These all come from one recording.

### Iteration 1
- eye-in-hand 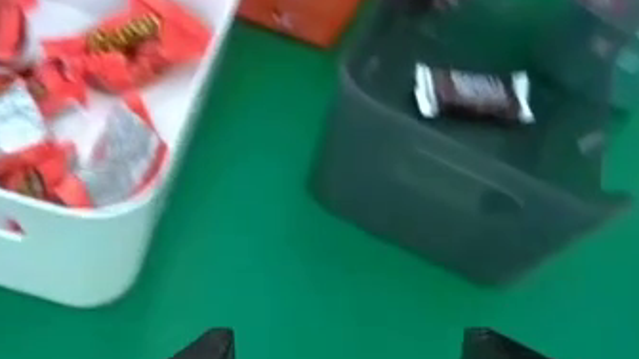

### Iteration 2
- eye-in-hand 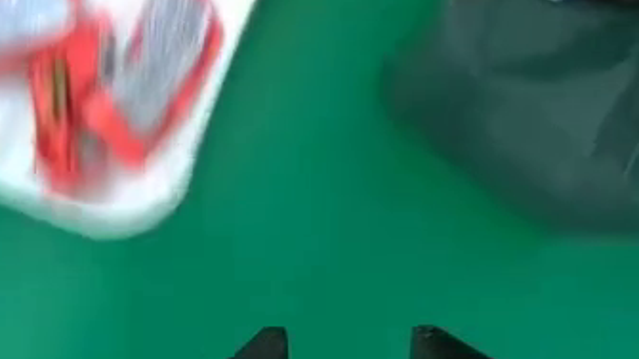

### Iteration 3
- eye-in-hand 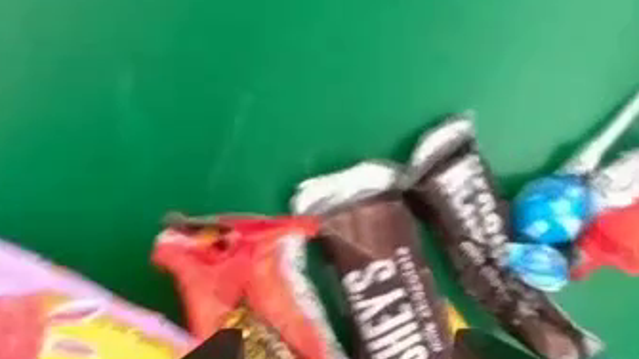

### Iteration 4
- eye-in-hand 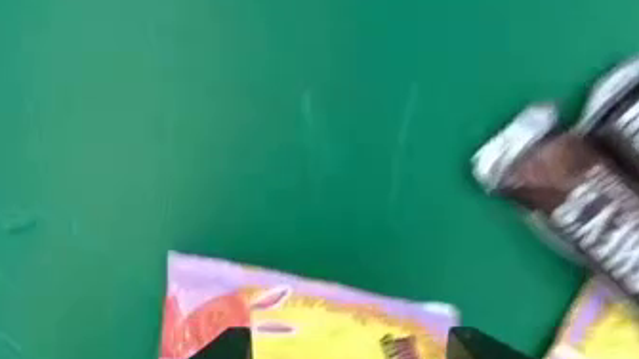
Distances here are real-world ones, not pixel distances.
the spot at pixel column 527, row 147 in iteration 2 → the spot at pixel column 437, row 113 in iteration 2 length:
4 cm
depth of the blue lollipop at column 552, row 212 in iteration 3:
18 cm
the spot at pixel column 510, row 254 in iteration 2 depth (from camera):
29 cm
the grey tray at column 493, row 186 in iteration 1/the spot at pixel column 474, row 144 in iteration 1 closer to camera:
the grey tray at column 493, row 186 in iteration 1
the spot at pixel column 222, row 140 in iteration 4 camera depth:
17 cm
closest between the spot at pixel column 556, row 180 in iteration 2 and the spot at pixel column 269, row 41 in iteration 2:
the spot at pixel column 556, row 180 in iteration 2
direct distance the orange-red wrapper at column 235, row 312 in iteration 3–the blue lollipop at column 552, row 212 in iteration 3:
10 cm
